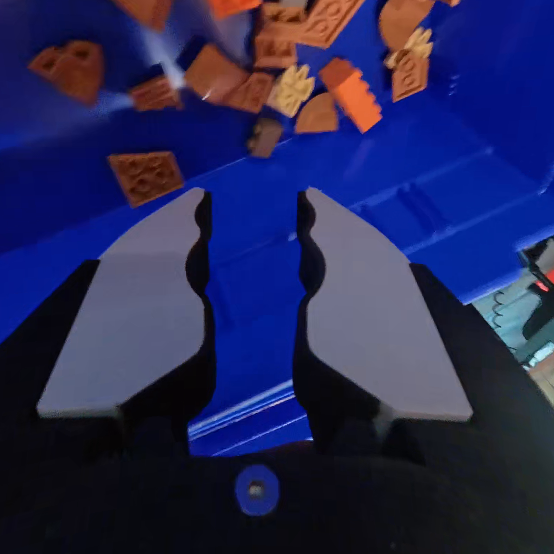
(1) Between point (x=509, y=301) and point (x=142, y=193), what's closest to the camera?
Solution: point (x=142, y=193)
(2) Between point (x=68, y=312) and point (x=282, y=153), what's closest to the camera?
Solution: point (x=68, y=312)
(3) Between point (x=258, y=57) and point (x=393, y=117), what's closest to the camera?
Solution: point (x=258, y=57)
(4) What distance separates point (x=479, y=418) from the camera? No need to be exact. Write numbers in words.
Solution: seven centimetres
(5) How far apart, point to point, are point (x=393, y=117) and point (x=509, y=301)? No need to be exact. Write numbers in words.
Solution: two hundred sixty-four centimetres
